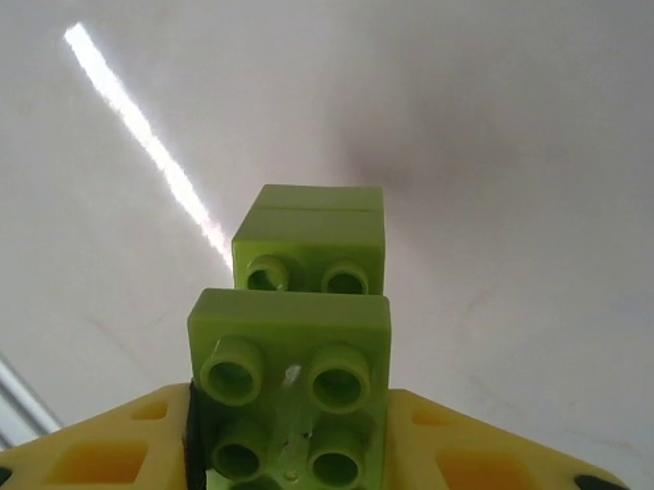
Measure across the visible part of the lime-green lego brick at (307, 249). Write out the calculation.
Actual size ≈ 3.0 cm
Edges: (233, 247), (383, 253)
Apparent size = √((383 - 233)² + (253 - 247)²) = 150 px
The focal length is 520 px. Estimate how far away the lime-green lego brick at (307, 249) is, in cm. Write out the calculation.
Depth = focal length × actual size / apparent size = 520 × 3.0 / 150 = 10.4 cm
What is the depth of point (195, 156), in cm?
22.3
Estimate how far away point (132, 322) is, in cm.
26.2
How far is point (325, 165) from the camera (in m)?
0.216
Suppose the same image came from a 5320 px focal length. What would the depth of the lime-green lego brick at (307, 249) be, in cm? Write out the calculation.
Depth = focal length × actual size / apparent size = 5320 × 3.0 / 150 = 106.4 cm
